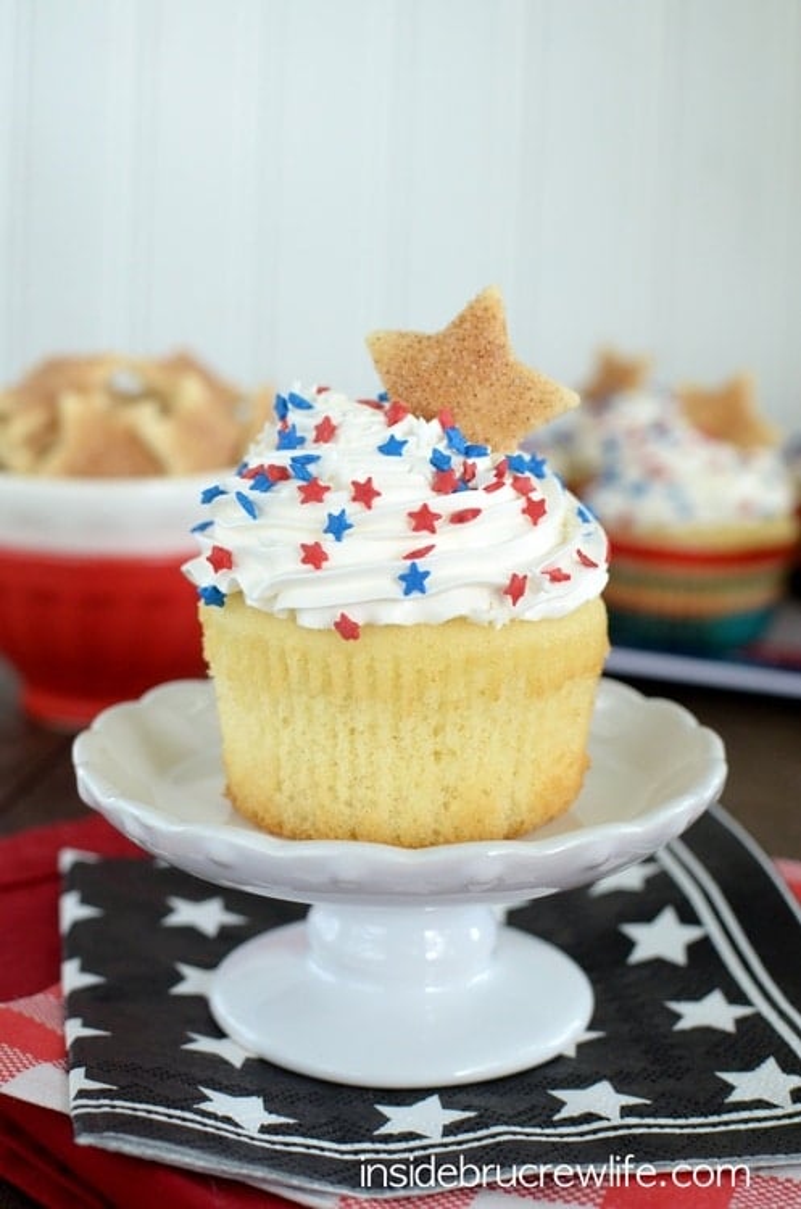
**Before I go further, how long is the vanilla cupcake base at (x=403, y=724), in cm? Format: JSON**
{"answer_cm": 6.4}

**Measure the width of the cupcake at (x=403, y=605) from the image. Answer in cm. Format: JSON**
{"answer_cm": 7.2}

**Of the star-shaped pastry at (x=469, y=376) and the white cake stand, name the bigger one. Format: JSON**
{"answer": "white cake stand"}

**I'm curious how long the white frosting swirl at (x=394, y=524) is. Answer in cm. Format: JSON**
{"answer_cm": 6.8}

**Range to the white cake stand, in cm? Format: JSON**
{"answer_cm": 41.7}

